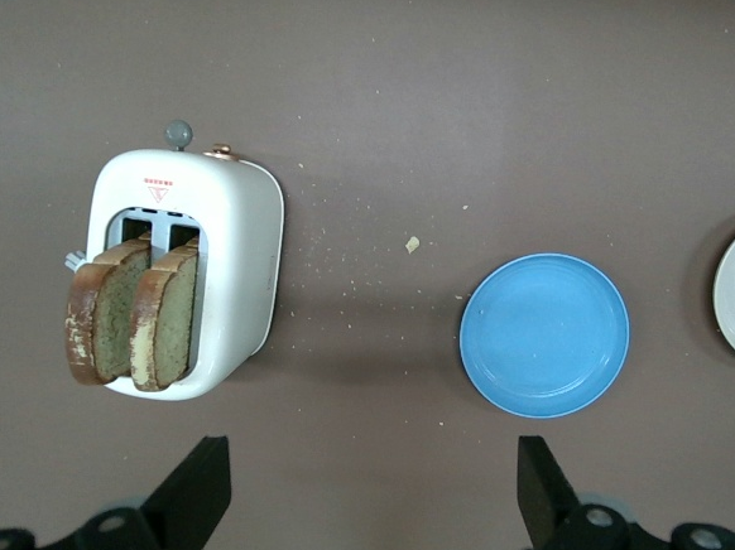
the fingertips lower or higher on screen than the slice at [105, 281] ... lower
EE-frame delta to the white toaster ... left 18.2 centimeters, up 9.6 centimeters and forward 25.7 centimeters
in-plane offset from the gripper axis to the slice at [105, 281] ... left 21.3 centimeters and up 3.0 centimeters
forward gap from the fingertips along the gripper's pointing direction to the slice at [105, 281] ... 20.0 centimeters
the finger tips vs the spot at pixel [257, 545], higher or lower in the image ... higher
